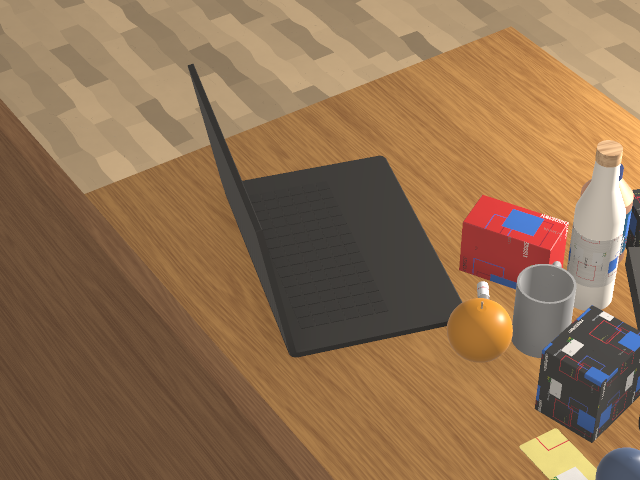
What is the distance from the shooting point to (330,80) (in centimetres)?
361.9

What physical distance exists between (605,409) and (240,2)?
2266mm

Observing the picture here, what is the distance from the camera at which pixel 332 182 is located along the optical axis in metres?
2.15

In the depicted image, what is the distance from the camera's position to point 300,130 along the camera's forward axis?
7.388ft

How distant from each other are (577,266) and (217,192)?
19.89 inches

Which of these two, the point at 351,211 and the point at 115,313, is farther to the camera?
the point at 351,211

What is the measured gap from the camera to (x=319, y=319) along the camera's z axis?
1.94 meters

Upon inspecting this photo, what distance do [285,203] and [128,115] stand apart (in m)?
1.48

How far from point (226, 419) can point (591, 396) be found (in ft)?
2.26

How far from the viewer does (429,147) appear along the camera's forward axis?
222.3 cm

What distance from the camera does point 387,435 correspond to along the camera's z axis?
181.9 cm

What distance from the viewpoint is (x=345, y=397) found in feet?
6.11

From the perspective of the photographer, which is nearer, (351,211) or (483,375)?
(483,375)

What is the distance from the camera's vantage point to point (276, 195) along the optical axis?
212.3 centimetres

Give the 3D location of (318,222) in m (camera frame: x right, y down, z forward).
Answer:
(-0.002, -0.023, 2.081)

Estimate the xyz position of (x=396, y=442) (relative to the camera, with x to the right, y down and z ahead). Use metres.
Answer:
(0.087, 0.229, 1.811)

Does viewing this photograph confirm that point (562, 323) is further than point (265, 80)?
No
